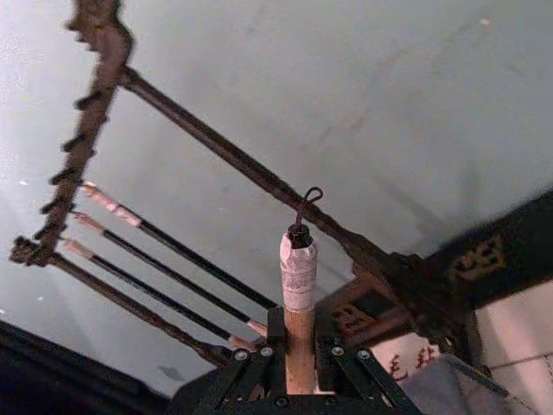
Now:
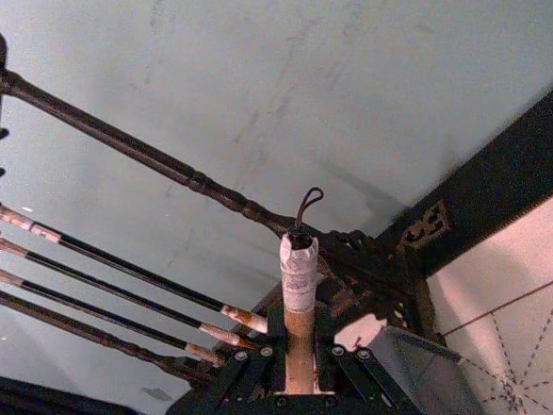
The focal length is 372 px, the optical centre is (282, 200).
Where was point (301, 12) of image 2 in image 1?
[395, 40]
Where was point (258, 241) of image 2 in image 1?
hidden
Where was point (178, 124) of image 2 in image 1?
[252, 127]
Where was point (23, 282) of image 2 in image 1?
[93, 256]
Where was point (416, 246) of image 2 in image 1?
[468, 277]
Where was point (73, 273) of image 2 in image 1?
[142, 256]
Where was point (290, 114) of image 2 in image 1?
[363, 132]
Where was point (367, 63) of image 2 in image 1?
[449, 95]
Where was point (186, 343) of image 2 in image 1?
[229, 335]
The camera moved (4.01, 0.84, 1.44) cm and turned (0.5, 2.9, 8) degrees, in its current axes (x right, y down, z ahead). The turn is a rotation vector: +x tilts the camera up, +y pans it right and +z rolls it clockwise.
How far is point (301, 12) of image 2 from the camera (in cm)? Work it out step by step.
Match in image 1: (395, 40)
Lens distortion: small
Without the rotation = (395, 40) rotated by (-0.5, -2.9, -8) degrees = (352, 33)
Shift in x = 352 - 301 = 51 px
Pixels from centre = 352 - 282 = 70 px
Depth = (focal length * move right - pixels from centre * move ahead) / shift = (372 * 4.01 - 70 * 1.44) / 51 = (1491.72 - 100.8) / 51 = 1390.92 / 51 = 27.3 cm
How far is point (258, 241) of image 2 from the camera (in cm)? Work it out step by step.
Match in image 1: hidden, so can't triangulate
Depth by eye ≈ 44.6 cm
